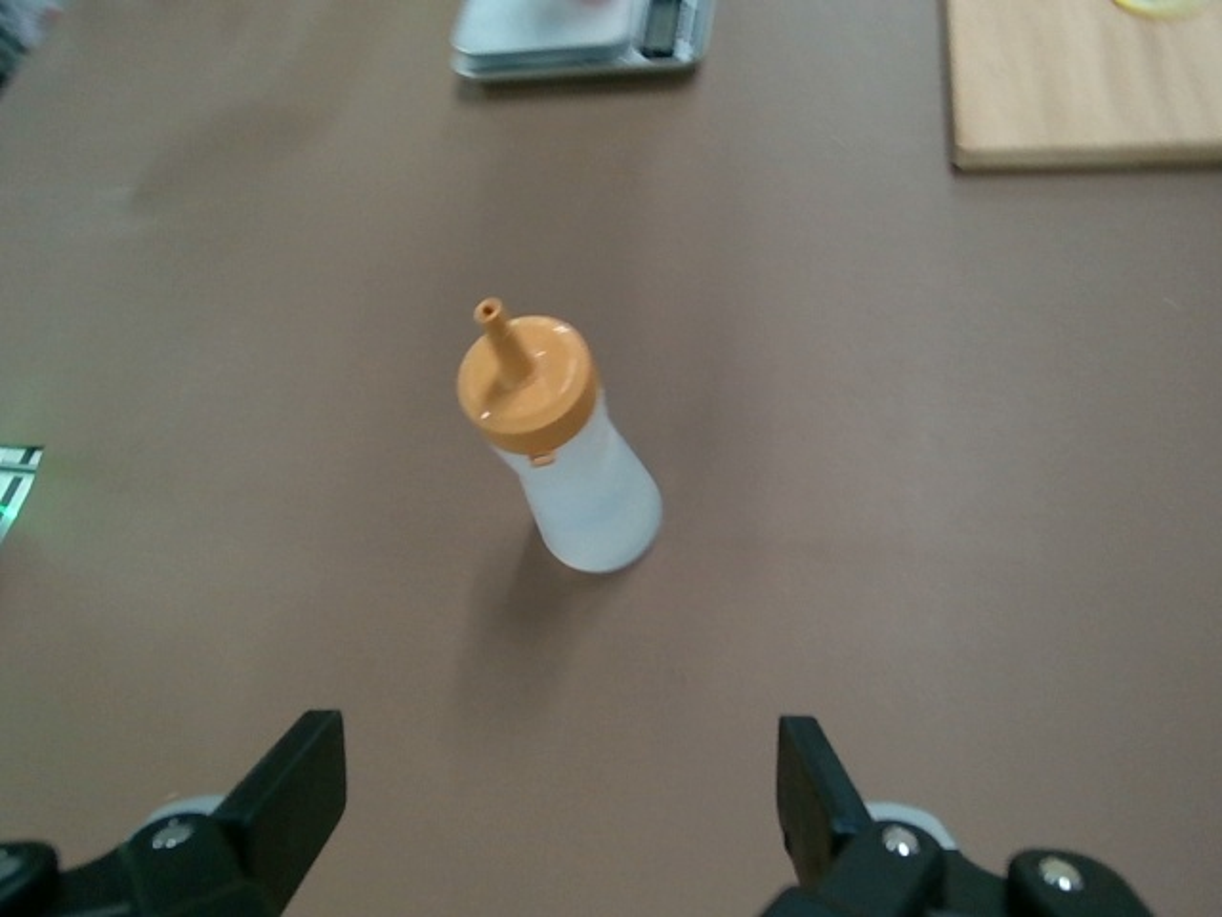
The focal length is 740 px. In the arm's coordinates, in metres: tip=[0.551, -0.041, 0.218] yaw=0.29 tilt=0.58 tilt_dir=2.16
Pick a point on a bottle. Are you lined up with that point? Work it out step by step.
Bottle: at (527, 377)
Spot straight below the gripper: (678, 770)
Gap right in the image ≈ -0.032 m
Gap up in the image ≈ 0.131 m
Image right, in the arm's axes = (cos(yaw), sin(yaw)) = (cos(0.29), sin(0.29)) = (0.958, 0.286)
Image up, in the arm's axes = (-sin(yaw), cos(yaw)) = (-0.286, 0.958)
Move = gap right * image right + gap up * image up = -0.032 * (0.958, 0.286) + 0.131 * (-0.286, 0.958) = (-0.068, 0.116) m
Goal = tip + move = (0.551, -0.041) + (-0.068, 0.116) = (0.483, 0.075) m
Distance to move = sqrt((-0.068)^2 + 0.116^2) = 0.134 m
Lined up (within 0.02 m)? 0.134 >= 0.02, so no
